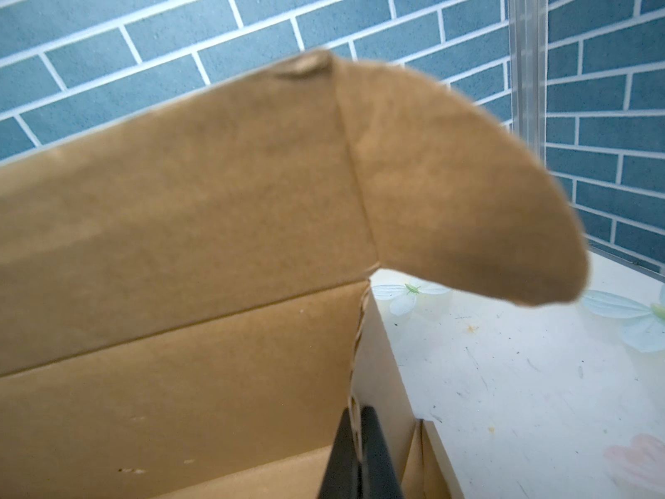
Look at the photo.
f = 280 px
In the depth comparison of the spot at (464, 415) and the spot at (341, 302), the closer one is the spot at (341, 302).
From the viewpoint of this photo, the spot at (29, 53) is 36 centimetres away.
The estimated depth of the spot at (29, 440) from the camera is 15 centimetres.
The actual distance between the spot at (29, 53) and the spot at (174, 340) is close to 44 centimetres.
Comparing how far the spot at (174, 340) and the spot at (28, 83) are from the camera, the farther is the spot at (28, 83).
